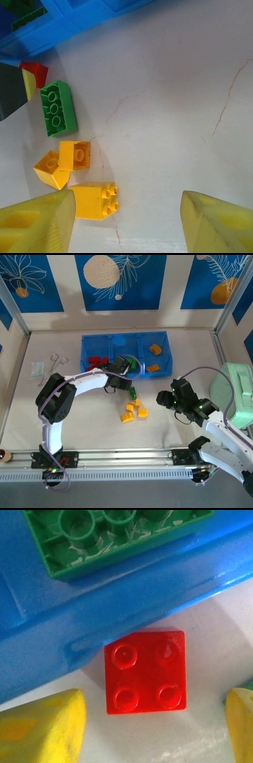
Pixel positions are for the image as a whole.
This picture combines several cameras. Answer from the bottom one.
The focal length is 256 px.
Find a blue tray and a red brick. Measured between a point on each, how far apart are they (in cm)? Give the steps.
Blue tray: pixel (41, 647), depth ≈ 6.0 cm
Red brick: pixel (146, 671), depth ≈ 9.7 cm
Difference in the image plane ≈ 2.8 cm
Depth difference = 9.7 - 6.0 = 3.7 cm
Straight-line distance = √(difference in the image plane² + depth difference²) = √(2.8² + 3.7²) = 4.6 cm
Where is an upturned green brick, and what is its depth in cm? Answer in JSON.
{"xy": [115, 513], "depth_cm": 10.1}
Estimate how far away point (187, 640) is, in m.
0.120
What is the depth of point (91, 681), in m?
0.115
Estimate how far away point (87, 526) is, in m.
0.102
